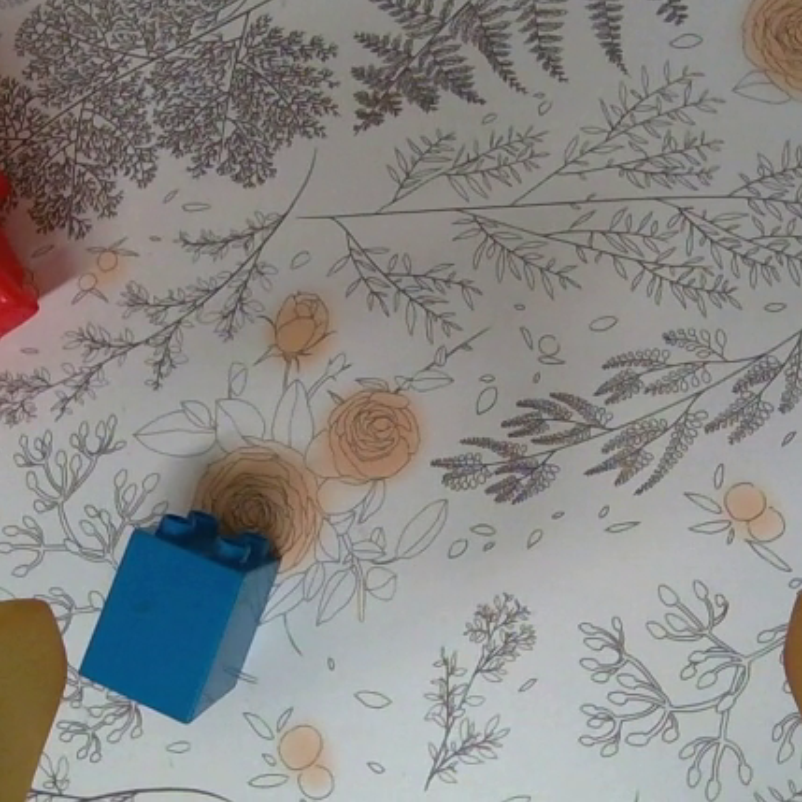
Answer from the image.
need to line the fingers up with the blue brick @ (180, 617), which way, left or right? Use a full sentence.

Compared with the jaws, the blue brick @ (180, 617) is off to the left.

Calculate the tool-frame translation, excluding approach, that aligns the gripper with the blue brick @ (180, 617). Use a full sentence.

To center the blue brick @ (180, 617) on the tool axis, the gripper moves 5.9 cm left and 6.3 cm down.

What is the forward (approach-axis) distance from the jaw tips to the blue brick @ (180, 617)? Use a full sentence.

Along where the gripper points, the separation between its tips and the blue brick @ (180, 617) is 6.6 cm.

